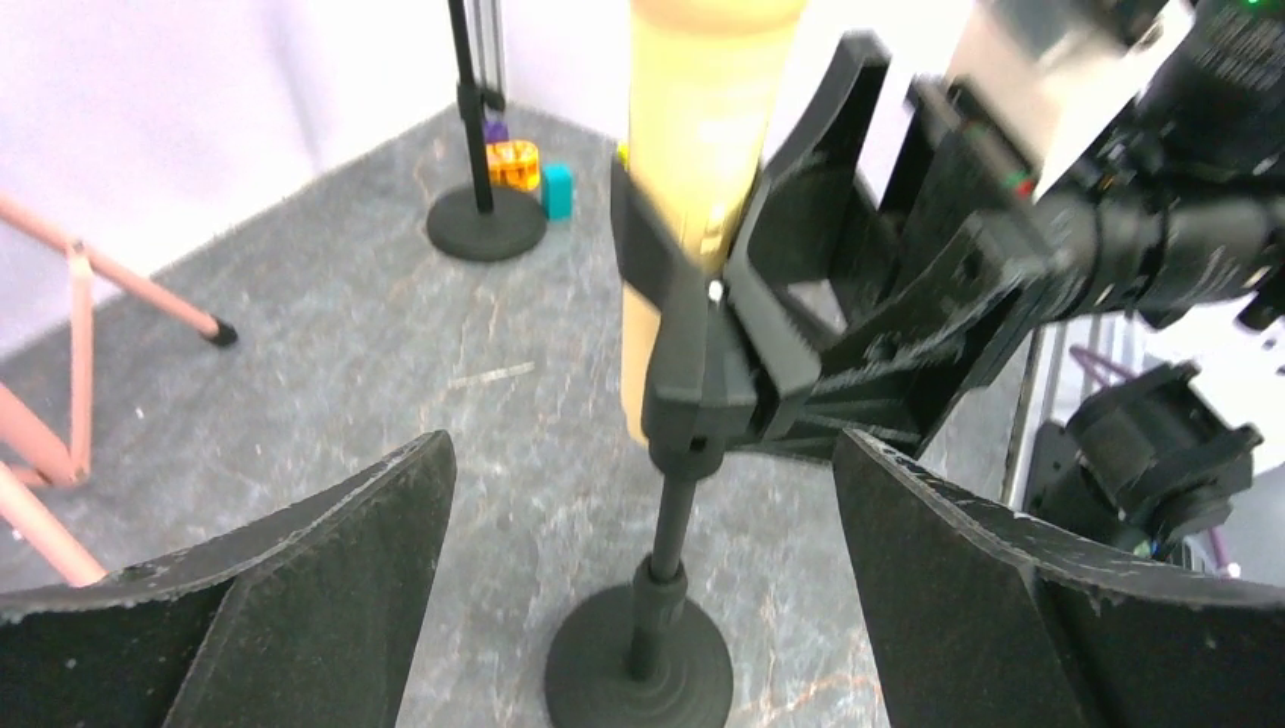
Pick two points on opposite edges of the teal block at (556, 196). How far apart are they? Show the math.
Physical size ≈ 5.4 cm
Edge pixels: (556, 164), (556, 219)
Apparent size = 219 - 164 = 55 px
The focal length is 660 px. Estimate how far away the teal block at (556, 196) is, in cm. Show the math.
Distance from the camera = focal length · physical size / apparent size = 660 · 5.4 / 55 = 64.8 cm
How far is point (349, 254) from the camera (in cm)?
60.5
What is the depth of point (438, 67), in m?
0.793
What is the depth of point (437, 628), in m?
0.394
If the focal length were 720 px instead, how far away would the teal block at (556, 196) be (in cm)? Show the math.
Distance from the camera = focal length · physical size / apparent size = 720 · 5.4 / 55 = 70.7 cm
